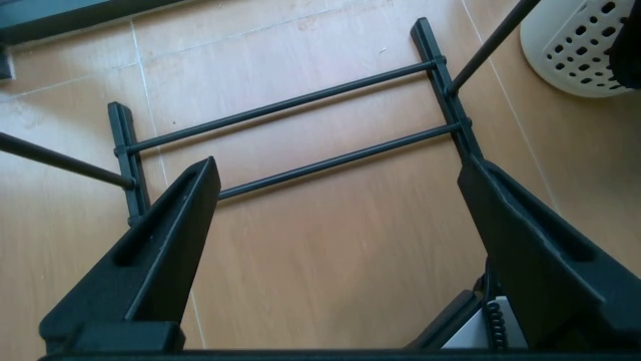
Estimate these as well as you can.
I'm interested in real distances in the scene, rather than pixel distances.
Q1. Can you measure point [559, 55] to point [63, 272]?
A1. 45.3 inches

Q2. Can you measure point [297, 92] to point [365, 101]?
A2. 6.2 inches

Q3. Can you measure point [215, 342] to point [217, 26]?
A3. 28.0 inches

Q4. How much distance separates the camera from point [365, 101]?
A4. 30.0 inches

Q5. What's the z-distance of point [215, 342] from the camera?
A5. 26.0 inches

Q6. Is distance camera to point [559, 55] smaller than 10 inches? (yes/no)
A6. no

Q7. I want to know how far point [63, 272] is from the camera.
A7. 26.8 inches

Q8. Guess how far point [74, 242] is from the lens.
A8. 27.2 inches

